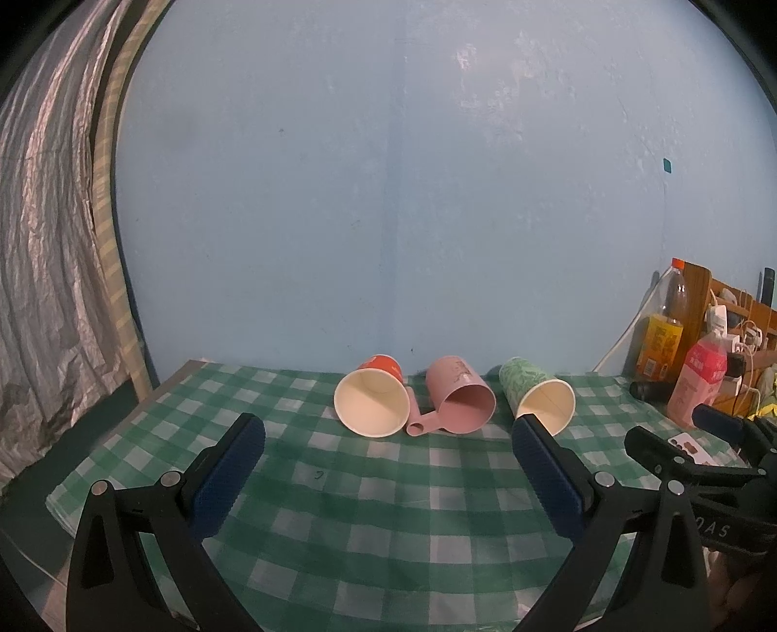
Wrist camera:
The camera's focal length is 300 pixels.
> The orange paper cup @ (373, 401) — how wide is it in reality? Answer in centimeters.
roughly 8.7 centimetres
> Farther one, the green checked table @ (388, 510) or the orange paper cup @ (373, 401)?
the orange paper cup
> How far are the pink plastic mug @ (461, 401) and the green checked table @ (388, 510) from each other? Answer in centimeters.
roughly 19.4 centimetres
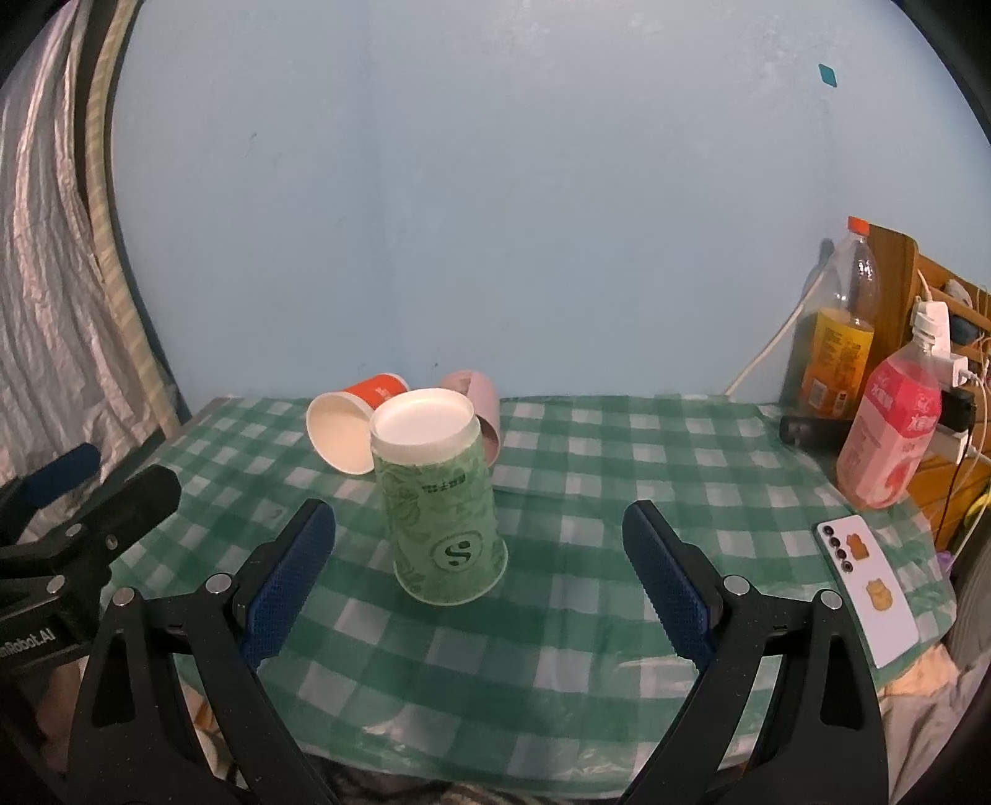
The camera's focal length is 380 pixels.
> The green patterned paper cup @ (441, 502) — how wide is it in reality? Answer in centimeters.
roughly 6.4 centimetres
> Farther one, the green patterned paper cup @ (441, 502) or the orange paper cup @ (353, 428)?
the orange paper cup
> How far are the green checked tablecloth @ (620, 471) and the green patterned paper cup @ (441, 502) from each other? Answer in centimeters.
roughly 21.4 centimetres
